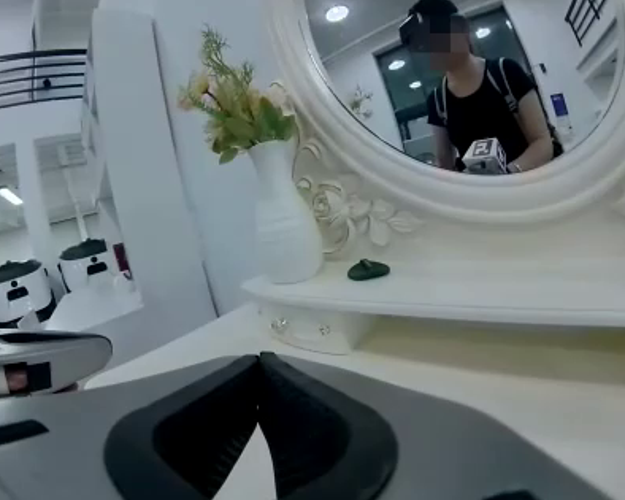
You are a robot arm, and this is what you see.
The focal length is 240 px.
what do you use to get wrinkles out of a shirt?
an iron or a steamer

Is the distance from the camera to pixel (57,208) greater than the distance to the shelf at (306,329)? Return JSON.
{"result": true}

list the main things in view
mirror, vase with flowers, small dark green object, white dressing table, gripper, railing

Hey, which is nearer the camera, pixel (69,183) or pixel (303,75)? Return JSON.
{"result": "pixel (303,75)"}

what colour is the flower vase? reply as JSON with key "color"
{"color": "white"}

Estimate the distance between the camera and pixel (165,150). [mm] Return JSON.
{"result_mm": 681}

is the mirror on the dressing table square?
no, it's rounded

